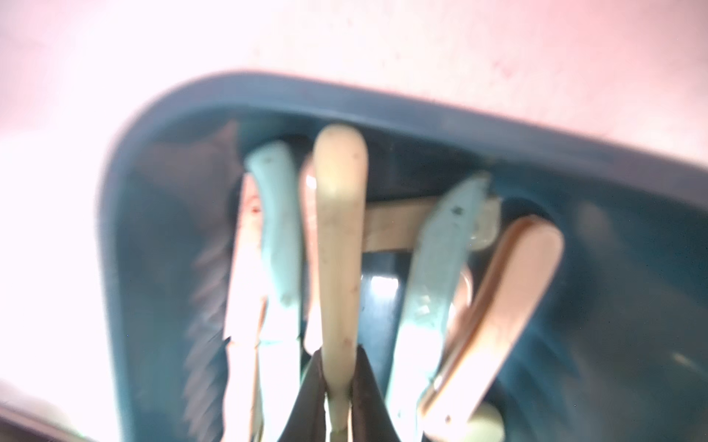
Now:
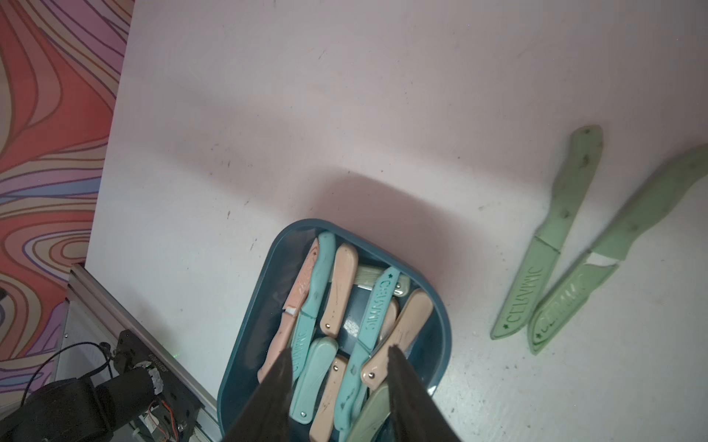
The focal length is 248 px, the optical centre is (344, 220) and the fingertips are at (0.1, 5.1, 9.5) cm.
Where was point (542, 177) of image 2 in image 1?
out of view
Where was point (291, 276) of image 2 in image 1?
[221, 273]
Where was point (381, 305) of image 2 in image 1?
[443, 282]
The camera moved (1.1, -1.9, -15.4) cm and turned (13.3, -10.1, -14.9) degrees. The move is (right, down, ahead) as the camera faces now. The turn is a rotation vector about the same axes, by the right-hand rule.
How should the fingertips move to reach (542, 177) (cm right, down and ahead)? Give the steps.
Same point in image 1: out of view, so can't triangulate
Depth by eye: about 20.8 cm
Right of the camera: about 16.7 cm
Down from the camera: about -3.4 cm
Offset = (right, down, depth) - fingertips = (16.7, -3.4, 20.8) - (0.1, 5.1, 9.5) = (16.6, -8.5, 11.3) cm
Between the fingers? no
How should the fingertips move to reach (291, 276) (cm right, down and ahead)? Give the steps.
Same point in image 1: (221, 273)
Lens distortion: small
Corrected for the turn = (221, 273) rotated by (-13.3, 10.1, 14.9) degrees = (249, 302)
Disparity in x = 249 - 291 = -42 px
Pixels from centre = 249 - 344 = -95 px
Depth = (focal length * move right - pixels from centre * move ahead) / disparity = (248 * 1.1 - (-95) * (-15.4)) / (-42) = (272.8 - 1463) / (-42) = -1190.2 / (-42) = 28.3 cm
Right of the camera: about -6.0 cm
Down from the camera: about 5.9 cm
Offset = (right, down, depth) - fingertips = (-6.0, 5.9, 28.3) - (0.1, 5.1, 9.5) = (-6.1, 0.8, 18.8) cm
Between the fingers? no
